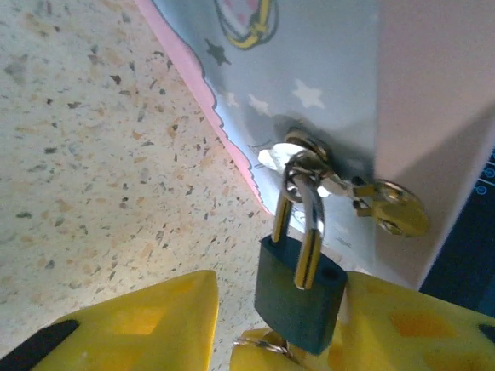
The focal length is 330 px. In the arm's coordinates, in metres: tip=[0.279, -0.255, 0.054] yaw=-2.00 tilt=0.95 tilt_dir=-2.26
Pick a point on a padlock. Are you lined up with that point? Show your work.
Padlock: at (300, 293)
Going straight down, the gripper lands at: (277, 288)
Offset right in the image ≈ -0.001 m
Offset up in the image ≈ 0.007 m
Image right, in the arm's axes = (cos(yaw), sin(yaw)) = (cos(-2.00), sin(-2.00)) = (-0.416, -0.909)
Image up, in the arm's axes = (-sin(yaw), cos(yaw)) = (0.909, -0.416)
Move = offset right · image right + offset up · image up = -0.001 · (-0.416, -0.909) + 0.007 · (0.909, -0.416) = (0.007, -0.002) m
Goal = tip + move = (0.279, -0.255) + (0.007, -0.002) = (0.286, -0.257) m
Distance to move = √(0.007² + (-0.002)²) = 0.007 m
Lined up (within 0.02 m)? 0.007 < 0.02, so yes
